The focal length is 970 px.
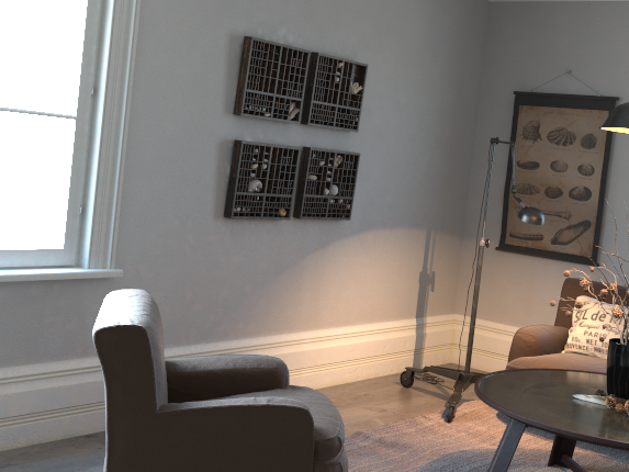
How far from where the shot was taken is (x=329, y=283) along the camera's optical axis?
235 inches

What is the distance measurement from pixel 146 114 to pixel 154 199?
0.42m

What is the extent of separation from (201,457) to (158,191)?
181 cm

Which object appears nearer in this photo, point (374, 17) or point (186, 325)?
point (186, 325)

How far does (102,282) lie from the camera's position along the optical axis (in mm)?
4673

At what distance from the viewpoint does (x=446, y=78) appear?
664 centimetres

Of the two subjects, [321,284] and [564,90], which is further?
[564,90]

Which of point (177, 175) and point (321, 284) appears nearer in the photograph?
point (177, 175)

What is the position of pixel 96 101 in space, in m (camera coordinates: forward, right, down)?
(4.54, -1.00, -0.62)

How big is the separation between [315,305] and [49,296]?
186 cm

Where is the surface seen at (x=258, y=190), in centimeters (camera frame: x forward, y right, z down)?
(530, -30, -25)

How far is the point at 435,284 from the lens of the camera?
6883mm

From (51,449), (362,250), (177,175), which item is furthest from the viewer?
(362,250)

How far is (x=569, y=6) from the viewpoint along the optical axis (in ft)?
21.4

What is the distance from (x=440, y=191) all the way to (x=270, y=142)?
179cm

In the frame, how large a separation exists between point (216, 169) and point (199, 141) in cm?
20

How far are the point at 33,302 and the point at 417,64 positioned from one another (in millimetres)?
3077

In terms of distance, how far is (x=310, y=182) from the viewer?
5609 mm

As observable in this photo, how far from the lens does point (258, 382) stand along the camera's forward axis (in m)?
4.01

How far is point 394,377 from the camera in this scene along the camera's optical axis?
647cm

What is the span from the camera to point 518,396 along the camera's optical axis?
13.5 feet

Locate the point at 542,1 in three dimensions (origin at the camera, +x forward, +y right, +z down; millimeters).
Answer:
(6669, 1597, -1643)

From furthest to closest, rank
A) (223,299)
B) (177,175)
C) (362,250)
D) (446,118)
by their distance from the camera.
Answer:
(446,118), (362,250), (223,299), (177,175)
